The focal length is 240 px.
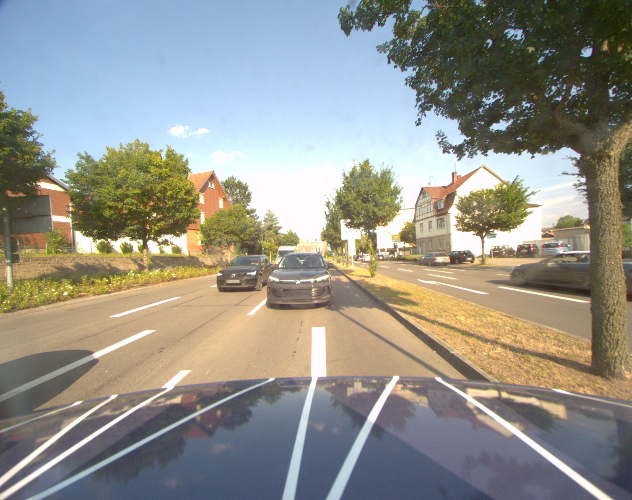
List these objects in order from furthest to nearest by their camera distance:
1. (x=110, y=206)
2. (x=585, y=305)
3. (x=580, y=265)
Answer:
1. (x=110, y=206)
2. (x=580, y=265)
3. (x=585, y=305)

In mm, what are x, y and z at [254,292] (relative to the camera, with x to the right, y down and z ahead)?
(-2646, 1844, 10358)

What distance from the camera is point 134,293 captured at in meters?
11.3

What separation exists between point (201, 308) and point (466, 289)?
10128mm

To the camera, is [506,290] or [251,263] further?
[251,263]

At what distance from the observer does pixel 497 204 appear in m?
20.1

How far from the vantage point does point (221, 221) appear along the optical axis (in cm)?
2399

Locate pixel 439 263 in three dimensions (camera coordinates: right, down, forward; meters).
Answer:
(12.09, 1.28, 23.32)

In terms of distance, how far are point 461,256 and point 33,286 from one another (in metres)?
30.7

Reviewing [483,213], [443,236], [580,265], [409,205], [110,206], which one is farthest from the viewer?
[409,205]

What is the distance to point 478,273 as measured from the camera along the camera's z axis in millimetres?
16442

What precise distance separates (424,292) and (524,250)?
25851 mm

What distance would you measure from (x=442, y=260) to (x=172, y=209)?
23587 mm

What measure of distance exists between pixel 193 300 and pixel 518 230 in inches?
3450

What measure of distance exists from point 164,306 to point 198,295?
2077 millimetres

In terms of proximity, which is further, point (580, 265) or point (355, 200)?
point (355, 200)

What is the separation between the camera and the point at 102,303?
30.2 ft

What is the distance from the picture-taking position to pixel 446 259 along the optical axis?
76.7 ft

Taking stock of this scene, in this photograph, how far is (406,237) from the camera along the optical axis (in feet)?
167

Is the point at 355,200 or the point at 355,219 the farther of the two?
the point at 355,219

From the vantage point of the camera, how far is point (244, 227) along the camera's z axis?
980 inches

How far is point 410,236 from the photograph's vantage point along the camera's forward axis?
168 ft

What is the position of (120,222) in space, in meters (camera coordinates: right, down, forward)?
(-10.76, -1.53, 13.29)
